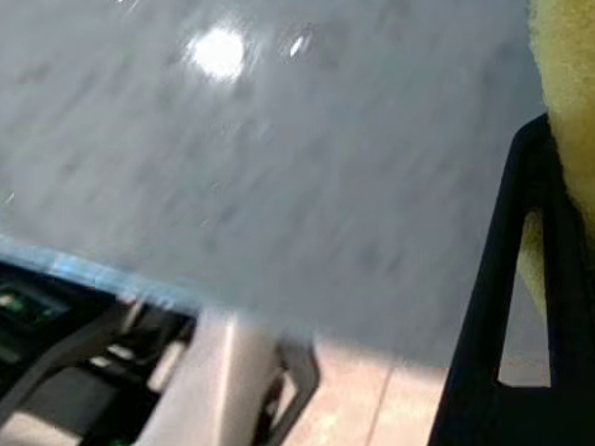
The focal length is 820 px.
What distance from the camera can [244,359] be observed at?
92.6 cm

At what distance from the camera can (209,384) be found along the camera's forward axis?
0.943 m

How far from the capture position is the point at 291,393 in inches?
39.26

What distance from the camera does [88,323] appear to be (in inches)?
37.67

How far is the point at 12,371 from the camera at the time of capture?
89.1 centimetres

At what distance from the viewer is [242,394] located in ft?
3.130

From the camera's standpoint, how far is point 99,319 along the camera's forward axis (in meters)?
0.963
